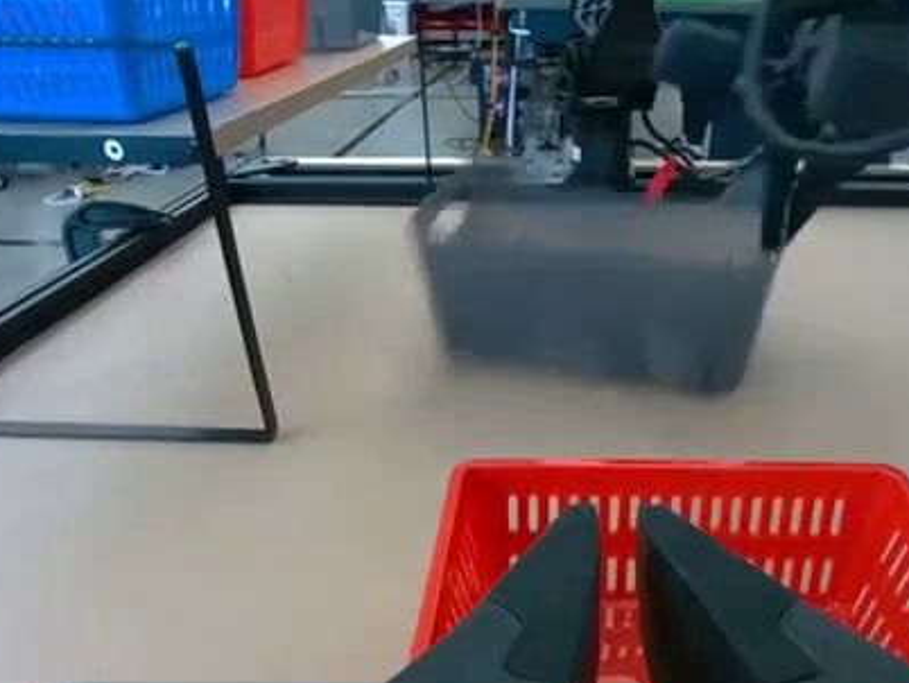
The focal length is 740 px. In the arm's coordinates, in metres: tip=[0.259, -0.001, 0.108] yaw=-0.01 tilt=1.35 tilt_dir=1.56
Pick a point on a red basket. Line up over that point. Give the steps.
Red basket: pixel (833, 528)
Spot straight below the gripper: below the image
Error right in the image ≈ 0.089 m
Error up in the image ≈ 0.110 m
Image right, in the arm's axes = (cos(yaw), sin(yaw)) = (cos(-0.01), sin(-0.01)) = (1.000, -0.010)
Image up, in the arm's axes = (-sin(yaw), cos(yaw)) = (0.010, 1.000)
Move = error right × image right + error up × image up = 0.089 × (1.000, -0.010) + 0.110 × (0.010, 1.000) = (0.090, 0.109) m
New position = tip + move = (0.259, -0.001) + (0.090, 0.109) = (0.349, 0.108) m
Distance to move = √(0.090² + 0.109²) = 0.141 m
Lined up before the move (within 0.02 m)? 0.141 ≥ 0.02, so no
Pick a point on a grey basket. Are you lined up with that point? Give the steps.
Grey basket: pixel (593, 283)
Spot straight below the gripper: below the image
Error right in the image ≈ 0.013 m
Error up in the image ≈ 0.295 m
Image right, in the arm's axes = (cos(yaw), sin(yaw)) = (cos(-0.01), sin(-0.01)) = (1.000, -0.010)
Image up, in the arm's axes = (-sin(yaw), cos(yaw)) = (0.010, 1.000)
Move = error right × image right + error up × image up = 0.013 × (1.000, -0.010) + 0.295 × (0.010, 1.000) = (0.016, 0.295) m
New position = tip + move = (0.259, -0.001) + (0.016, 0.295) = (0.275, 0.294) m
Distance to move = √(0.016² + 0.295²) = 0.295 m
Lined up (within 0.02 m)? 0.295 ≥ 0.02, so no
